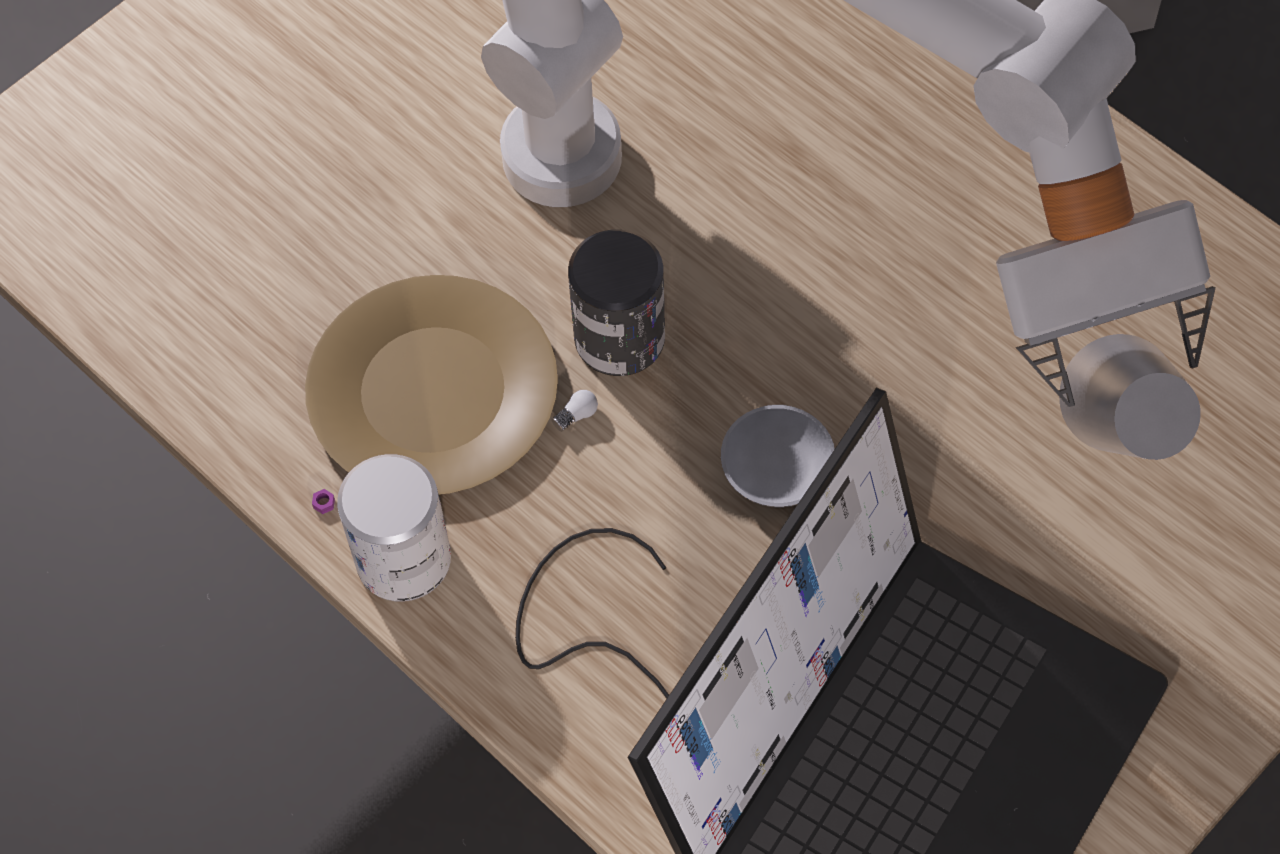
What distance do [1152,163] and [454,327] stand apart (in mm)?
604

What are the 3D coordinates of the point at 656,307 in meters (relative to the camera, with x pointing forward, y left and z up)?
(1.798, -0.013, 0.093)

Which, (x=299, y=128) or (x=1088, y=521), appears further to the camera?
(x=299, y=128)

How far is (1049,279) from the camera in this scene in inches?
63.20

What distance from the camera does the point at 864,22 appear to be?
2.026m

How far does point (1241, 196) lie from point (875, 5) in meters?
1.201

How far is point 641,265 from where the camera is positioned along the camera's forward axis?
1.783 metres

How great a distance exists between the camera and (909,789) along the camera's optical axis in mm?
1681

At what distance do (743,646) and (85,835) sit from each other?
3.313ft

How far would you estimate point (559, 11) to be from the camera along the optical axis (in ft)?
5.765

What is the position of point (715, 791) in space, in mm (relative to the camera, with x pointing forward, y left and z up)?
(1615, -53, -255)

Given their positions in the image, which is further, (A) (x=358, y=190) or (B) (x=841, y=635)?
(A) (x=358, y=190)

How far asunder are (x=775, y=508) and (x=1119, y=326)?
1.069ft

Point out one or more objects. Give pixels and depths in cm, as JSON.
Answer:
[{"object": "cup", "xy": [1129, 399], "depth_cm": 159.4}, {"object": "laptop", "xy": [887, 694], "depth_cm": 171.6}]

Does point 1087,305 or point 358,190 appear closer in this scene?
point 1087,305

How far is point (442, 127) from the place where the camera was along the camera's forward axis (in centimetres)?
198.3

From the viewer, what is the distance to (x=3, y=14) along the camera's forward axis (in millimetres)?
2811

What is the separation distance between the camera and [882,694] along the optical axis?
1715 millimetres
